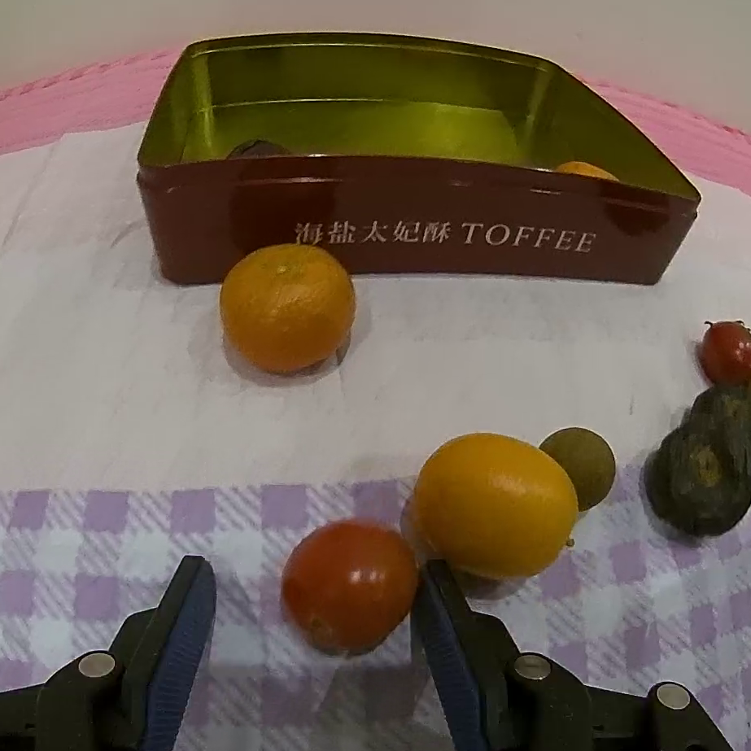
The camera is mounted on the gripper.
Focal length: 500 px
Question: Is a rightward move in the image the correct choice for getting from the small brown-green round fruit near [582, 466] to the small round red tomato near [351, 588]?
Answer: No

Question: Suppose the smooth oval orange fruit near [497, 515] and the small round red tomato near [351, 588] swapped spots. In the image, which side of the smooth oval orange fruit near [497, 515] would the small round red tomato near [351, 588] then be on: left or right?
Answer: Right

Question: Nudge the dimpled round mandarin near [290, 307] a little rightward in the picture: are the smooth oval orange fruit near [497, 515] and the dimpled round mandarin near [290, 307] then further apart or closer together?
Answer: Closer together

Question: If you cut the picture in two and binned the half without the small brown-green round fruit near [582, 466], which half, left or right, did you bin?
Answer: Left

